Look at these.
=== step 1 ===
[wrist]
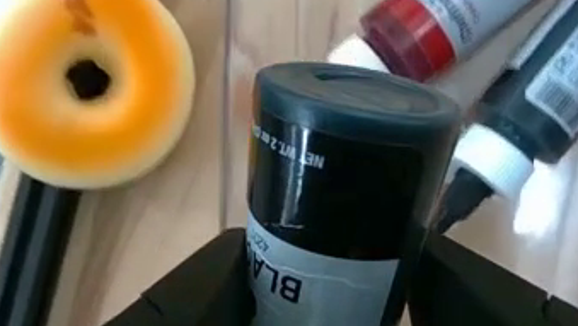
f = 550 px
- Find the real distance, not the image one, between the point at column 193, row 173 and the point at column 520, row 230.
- 12.9 centimetres
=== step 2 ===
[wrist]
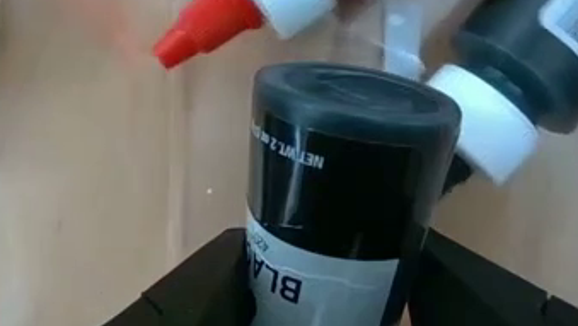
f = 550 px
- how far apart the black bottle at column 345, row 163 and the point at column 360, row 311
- 2.3 centimetres
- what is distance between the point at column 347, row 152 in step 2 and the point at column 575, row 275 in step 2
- 10.4 centimetres
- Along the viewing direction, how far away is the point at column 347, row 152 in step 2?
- 6.9 centimetres
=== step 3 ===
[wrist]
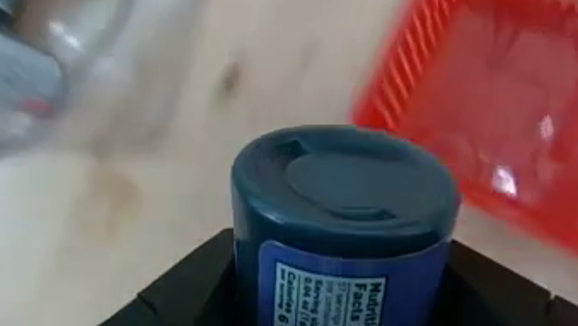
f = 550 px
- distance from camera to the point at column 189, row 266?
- 8.4 centimetres
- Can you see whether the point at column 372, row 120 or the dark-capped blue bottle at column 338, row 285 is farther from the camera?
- The point at column 372, row 120
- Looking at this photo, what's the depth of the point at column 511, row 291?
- 7.8 centimetres
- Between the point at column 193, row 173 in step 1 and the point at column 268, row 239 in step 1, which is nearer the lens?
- The point at column 268, row 239 in step 1
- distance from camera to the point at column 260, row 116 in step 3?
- 26.6 centimetres
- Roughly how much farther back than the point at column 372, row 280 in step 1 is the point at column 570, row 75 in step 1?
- 9.4 centimetres
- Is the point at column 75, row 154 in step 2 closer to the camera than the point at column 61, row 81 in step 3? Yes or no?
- Yes
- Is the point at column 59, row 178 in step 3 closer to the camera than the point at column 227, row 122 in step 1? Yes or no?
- No
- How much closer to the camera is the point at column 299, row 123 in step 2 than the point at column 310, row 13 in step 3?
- 19.6 centimetres
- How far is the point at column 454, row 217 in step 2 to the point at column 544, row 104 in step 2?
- 4.2 centimetres
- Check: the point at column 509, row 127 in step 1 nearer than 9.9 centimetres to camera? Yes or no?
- No
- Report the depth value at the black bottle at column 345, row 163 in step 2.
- 7.0 centimetres
